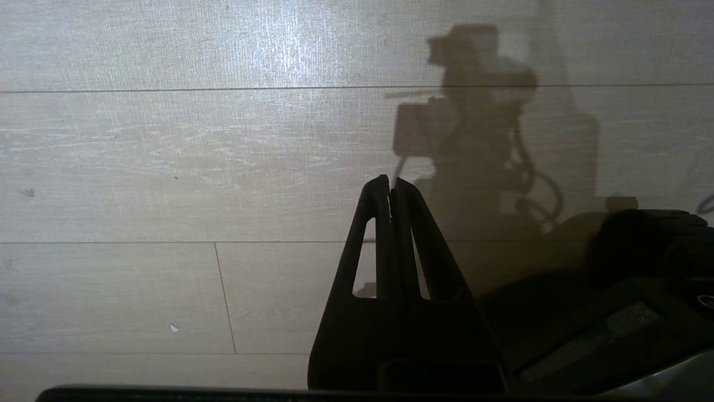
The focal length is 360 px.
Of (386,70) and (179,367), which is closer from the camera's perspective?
(386,70)

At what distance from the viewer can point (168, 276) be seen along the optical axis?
19.81 inches

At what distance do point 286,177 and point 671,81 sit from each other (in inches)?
17.76

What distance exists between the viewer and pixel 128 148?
1.426 feet

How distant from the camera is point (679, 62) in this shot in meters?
0.393

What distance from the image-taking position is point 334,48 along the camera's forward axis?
1.281ft

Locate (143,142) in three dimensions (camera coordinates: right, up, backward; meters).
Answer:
(-0.257, 0.073, -0.432)

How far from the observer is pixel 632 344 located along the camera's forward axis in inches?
10.35

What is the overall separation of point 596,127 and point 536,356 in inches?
10.82

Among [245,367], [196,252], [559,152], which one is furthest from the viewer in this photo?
[245,367]

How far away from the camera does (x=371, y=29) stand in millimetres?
383

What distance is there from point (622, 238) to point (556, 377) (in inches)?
9.23

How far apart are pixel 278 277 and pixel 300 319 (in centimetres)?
7.7

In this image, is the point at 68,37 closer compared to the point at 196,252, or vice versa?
the point at 68,37

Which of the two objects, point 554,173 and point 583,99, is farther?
point 554,173

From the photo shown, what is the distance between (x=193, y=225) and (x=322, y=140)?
0.206 meters

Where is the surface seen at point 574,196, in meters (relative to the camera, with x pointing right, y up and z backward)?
(0.272, 0.009, -0.453)

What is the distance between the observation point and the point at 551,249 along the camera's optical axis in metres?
0.481

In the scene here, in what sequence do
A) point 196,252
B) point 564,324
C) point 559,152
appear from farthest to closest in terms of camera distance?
point 196,252 > point 559,152 > point 564,324

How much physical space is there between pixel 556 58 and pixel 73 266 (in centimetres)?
67.3

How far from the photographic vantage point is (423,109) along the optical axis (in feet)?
1.361

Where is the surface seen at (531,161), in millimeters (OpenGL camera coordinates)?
(210, 51, -436)

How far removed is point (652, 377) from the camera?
0.244m
